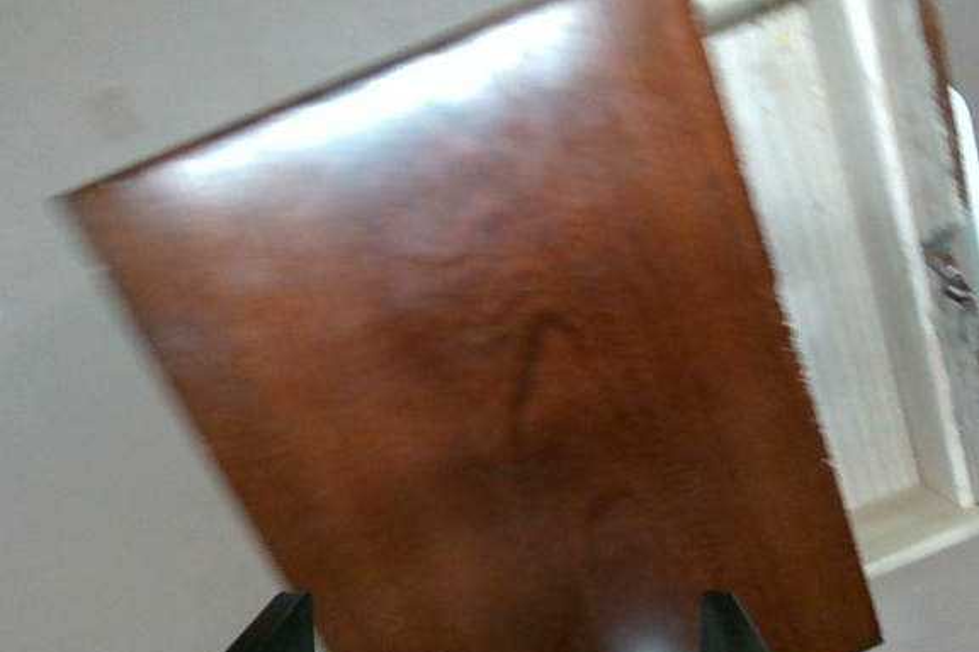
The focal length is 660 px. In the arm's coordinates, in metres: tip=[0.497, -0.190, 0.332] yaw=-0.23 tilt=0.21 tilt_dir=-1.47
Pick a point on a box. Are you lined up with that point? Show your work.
Box: at (476, 384)
Going straight down, the gripper lands at: (504, 420)
Error right in the picture ≈ -0.011 m
Error up in the picture ≈ 0.017 m
Picture right, in the arm's axes = (cos(yaw), sin(yaw)) = (cos(-0.23), sin(-0.23)) = (0.974, -0.228)
Picture up, in the arm's axes = (-sin(yaw), cos(yaw)) = (0.228, 0.974)
Move = error right × picture right + error up × picture up = -0.011 × (0.974, -0.228) + 0.017 × (0.228, 0.974) = (-0.007, 0.019) m
Target = tip + move = (0.497, -0.190) + (-0.007, 0.019) = (0.490, -0.171) m
Distance to move = √((-0.007)² + 0.019²) = 0.02025 m
Lined up (within 0.02 m)? 0.02025 ≥ 0.02, so no
